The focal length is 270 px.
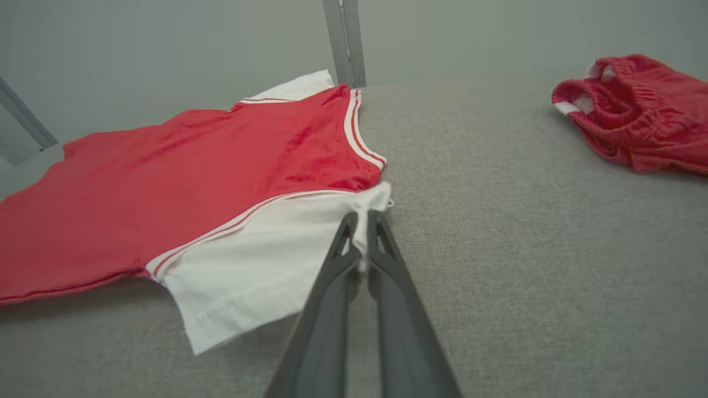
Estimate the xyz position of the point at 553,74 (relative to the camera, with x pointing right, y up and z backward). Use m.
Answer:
(0.278, 0.170, -0.367)

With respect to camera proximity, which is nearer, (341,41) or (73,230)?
(73,230)

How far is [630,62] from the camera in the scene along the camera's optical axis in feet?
0.78

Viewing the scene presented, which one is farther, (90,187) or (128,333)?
(90,187)

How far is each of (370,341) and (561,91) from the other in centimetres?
30.0

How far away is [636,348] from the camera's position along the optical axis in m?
0.13

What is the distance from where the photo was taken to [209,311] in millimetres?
128

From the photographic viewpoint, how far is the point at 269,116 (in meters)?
0.35

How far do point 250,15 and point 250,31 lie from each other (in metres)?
0.03

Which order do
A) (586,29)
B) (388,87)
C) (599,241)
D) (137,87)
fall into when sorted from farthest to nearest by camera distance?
1. (137,87)
2. (586,29)
3. (388,87)
4. (599,241)

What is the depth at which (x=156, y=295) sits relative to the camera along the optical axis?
7.48 inches

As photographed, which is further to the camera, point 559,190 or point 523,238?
point 559,190

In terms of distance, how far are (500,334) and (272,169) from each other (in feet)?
0.70

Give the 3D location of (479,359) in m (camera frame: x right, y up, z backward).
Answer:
(0.066, -0.084, -0.139)

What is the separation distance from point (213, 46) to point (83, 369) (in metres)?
0.73

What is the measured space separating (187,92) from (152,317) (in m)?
0.76

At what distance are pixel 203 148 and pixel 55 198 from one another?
17.7 cm

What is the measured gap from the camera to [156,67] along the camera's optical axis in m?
0.71

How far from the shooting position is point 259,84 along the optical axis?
734mm

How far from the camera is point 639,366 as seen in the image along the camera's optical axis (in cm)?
12.5

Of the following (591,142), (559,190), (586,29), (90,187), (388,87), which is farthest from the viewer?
(586,29)

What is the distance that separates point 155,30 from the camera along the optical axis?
65.3cm

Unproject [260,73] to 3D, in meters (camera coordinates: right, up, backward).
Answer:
(-0.244, 0.329, -0.714)
